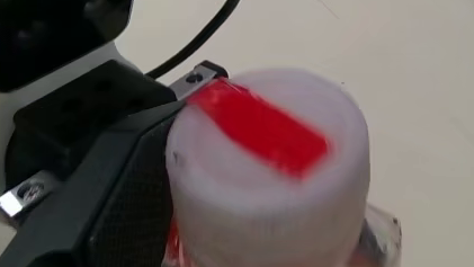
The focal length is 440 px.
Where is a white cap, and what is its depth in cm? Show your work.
Pixel: (264, 230)
Opposite edges: (170, 181), (368, 181)
Size in pixels = 368 - 170 = 198 px
Actual size ≈ 3.9 cm
Depth = focal length · actual size / size in pixels = 440 · 3.9 / 198 = 8.7 cm
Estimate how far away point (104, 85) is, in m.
0.141
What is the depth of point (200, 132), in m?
0.089
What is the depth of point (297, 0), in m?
0.526
